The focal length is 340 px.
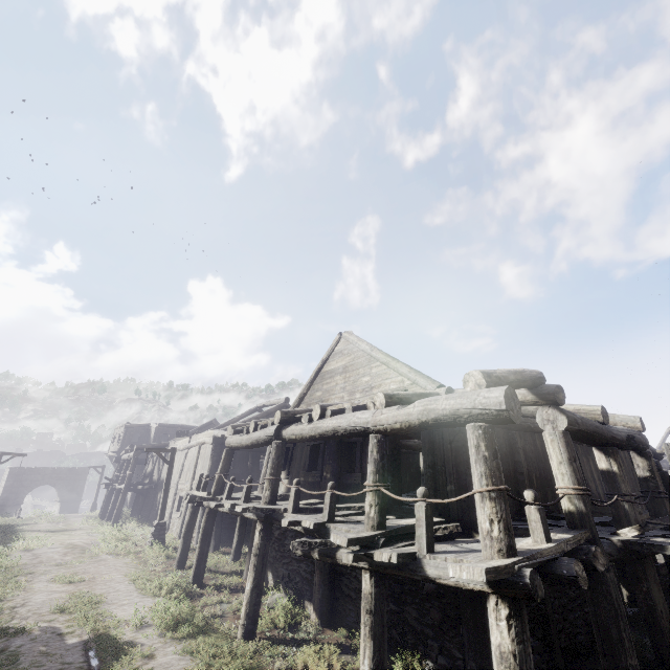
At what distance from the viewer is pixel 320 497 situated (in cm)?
1087

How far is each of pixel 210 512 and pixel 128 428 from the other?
1116 inches

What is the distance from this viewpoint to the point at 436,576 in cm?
475

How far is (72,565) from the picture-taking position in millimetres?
13227

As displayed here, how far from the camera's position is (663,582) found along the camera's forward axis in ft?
38.5

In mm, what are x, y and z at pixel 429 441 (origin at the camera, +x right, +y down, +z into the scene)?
(2377, 2666, 8406)

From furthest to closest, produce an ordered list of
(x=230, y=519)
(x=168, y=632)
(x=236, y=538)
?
(x=230, y=519) > (x=236, y=538) > (x=168, y=632)

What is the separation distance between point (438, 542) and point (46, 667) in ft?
26.4

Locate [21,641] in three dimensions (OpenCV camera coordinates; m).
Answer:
(-6.99, 6.83, 7.47)

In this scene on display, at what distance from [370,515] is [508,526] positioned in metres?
2.56

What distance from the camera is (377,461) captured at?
22.0 feet

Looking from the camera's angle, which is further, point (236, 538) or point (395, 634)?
point (236, 538)

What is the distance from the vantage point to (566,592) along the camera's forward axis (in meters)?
8.35

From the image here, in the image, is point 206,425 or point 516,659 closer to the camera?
point 516,659

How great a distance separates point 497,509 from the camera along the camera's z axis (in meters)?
4.57

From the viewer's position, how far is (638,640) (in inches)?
327

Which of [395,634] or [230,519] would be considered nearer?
[395,634]

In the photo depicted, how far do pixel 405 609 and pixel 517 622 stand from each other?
177 inches

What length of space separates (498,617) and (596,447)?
5.38m

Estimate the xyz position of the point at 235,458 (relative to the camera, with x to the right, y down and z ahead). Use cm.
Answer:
(-613, 754, 2053)

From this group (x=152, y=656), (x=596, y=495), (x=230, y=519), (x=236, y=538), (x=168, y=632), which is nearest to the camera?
(x=152, y=656)

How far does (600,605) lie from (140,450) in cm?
3027

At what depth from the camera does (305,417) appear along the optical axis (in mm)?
9320
